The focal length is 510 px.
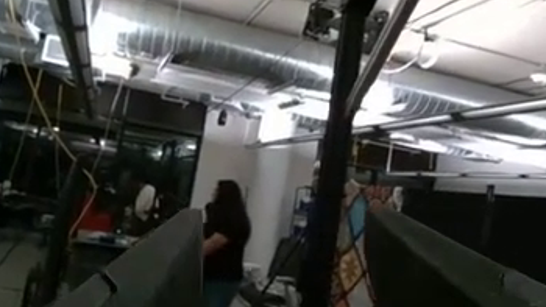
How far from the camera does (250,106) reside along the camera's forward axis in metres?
5.963

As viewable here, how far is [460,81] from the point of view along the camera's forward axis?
4.986 metres

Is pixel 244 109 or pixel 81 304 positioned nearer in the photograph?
pixel 81 304

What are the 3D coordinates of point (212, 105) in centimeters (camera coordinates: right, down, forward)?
(-71.4, -56.9, 590.6)

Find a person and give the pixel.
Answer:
(225, 256)

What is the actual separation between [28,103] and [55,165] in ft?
2.605

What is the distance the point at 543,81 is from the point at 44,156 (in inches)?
202.10

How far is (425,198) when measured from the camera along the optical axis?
3529 millimetres

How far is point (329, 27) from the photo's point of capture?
4.150 meters

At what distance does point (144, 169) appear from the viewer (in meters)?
5.577

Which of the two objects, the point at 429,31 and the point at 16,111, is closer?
the point at 429,31

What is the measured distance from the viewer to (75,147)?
5.508m

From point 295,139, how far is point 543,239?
345.7 cm

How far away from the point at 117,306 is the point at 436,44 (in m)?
4.625

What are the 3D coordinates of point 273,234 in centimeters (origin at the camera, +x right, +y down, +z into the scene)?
(-0.3, 90.3, 570.8)

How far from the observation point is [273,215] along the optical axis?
18.923 feet

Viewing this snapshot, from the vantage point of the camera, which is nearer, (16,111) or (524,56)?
(524,56)

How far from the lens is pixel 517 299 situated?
0.067m
